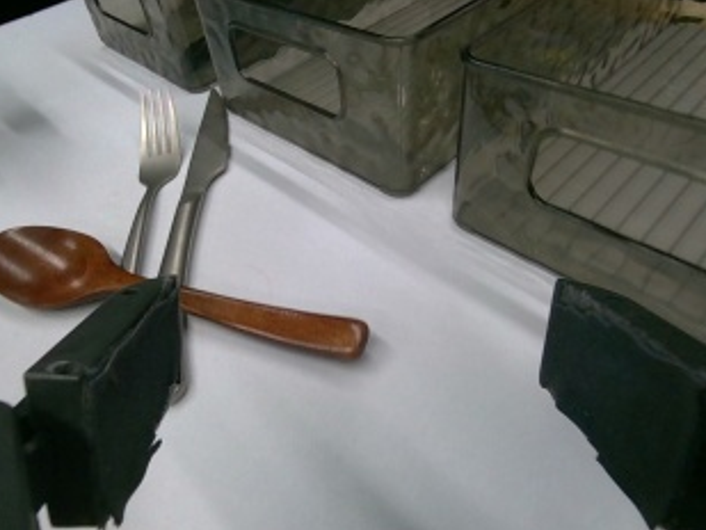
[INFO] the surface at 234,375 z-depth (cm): 17.9
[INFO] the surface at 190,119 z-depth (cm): 30.9
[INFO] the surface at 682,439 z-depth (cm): 6.9
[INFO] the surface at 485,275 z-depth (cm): 20.4
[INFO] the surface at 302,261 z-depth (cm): 21.6
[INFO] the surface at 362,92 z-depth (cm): 21.2
